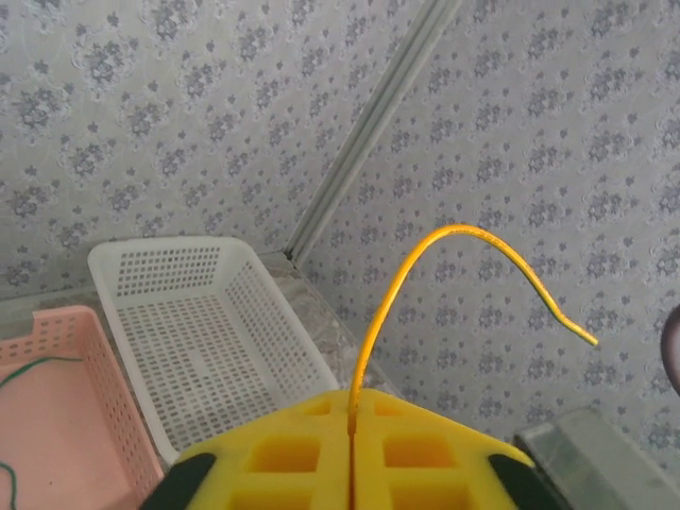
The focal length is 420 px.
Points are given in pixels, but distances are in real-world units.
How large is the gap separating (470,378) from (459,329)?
9.5cm

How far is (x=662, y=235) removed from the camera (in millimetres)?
572

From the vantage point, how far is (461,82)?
717mm

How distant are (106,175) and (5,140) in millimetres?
120

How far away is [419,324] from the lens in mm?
840

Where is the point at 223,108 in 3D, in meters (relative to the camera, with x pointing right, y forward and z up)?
(-0.176, 0.600, 0.212)

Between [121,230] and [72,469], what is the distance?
1.087ft

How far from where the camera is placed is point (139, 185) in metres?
0.60

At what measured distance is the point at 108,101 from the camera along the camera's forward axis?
1.596 feet

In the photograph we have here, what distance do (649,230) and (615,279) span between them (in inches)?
3.31

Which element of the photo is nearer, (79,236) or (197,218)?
(79,236)

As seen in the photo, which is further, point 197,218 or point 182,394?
point 197,218

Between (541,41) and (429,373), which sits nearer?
(541,41)

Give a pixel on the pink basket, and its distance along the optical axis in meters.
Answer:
(48, 425), 0.488 meters

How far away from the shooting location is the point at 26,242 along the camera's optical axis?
0.55 m

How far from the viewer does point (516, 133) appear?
0.67 m

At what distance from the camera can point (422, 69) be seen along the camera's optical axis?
0.76 m

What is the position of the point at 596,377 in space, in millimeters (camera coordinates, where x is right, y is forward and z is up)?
(395, 648, -192)
